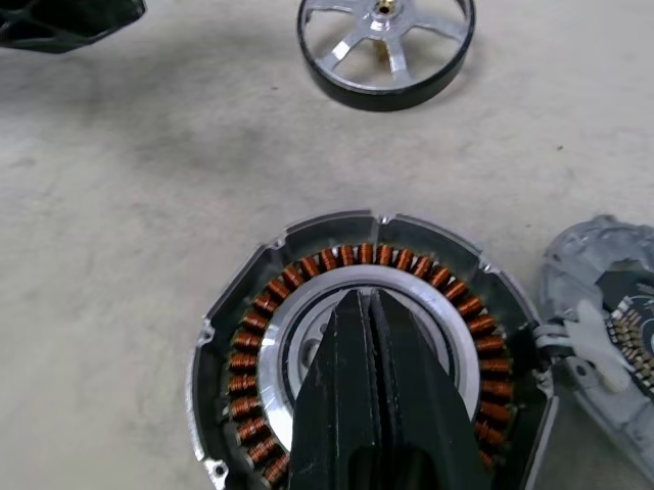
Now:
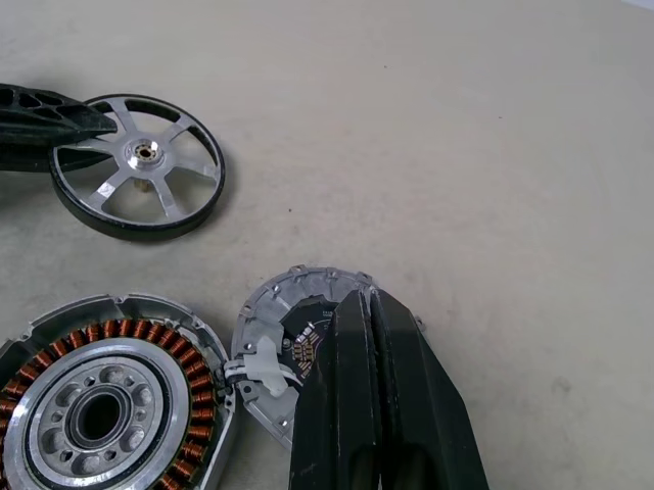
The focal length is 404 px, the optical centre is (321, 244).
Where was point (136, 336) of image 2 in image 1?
[400, 267]
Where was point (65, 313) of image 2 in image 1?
[319, 225]
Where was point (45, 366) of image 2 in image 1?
[295, 285]
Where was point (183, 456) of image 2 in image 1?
[478, 442]
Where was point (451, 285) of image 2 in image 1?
out of view
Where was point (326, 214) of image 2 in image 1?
[611, 159]
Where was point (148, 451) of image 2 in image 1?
hidden
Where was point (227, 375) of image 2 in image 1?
[542, 343]
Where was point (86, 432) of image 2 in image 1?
hidden
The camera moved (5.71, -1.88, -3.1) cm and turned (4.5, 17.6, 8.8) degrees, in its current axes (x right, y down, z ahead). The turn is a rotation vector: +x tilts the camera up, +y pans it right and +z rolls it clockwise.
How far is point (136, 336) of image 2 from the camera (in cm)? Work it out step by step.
Same point in image 1: (400, 267)
Lens distortion: small
Corrected for the turn = (400, 267) rotated by (-4.5, -17.6, -8.8) degrees = (280, 296)
Shift in x = 280 - 136 = 144 px
Pixels from centre = 280 - 321 = -41 px
Depth = (focal length × move right - pixels from centre × move ahead) / shift = (404 × 5.71 - (-41) × (-3.1)) / 144 = (2306.84 - 127.1) / 144 = 2179.74 / 144 = 15.1 cm
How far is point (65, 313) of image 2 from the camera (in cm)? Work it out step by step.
Same point in image 1: (319, 225)
Lens distortion: small
Corrected for the turn = (319, 225) rotated by (-4.5, -17.6, -8.8) degrees = (191, 267)
Shift in x = 191 - 65 = 126 px
Pixels from centre = 191 - 321 = -130 px
Depth = (focal length × move right - pixels from centre × move ahead) / shift = (404 × 5.71 - (-130) × (-3.1)) / 126 = (2306.84 - 403) / 126 = 1903.84 / 126 = 15.1 cm
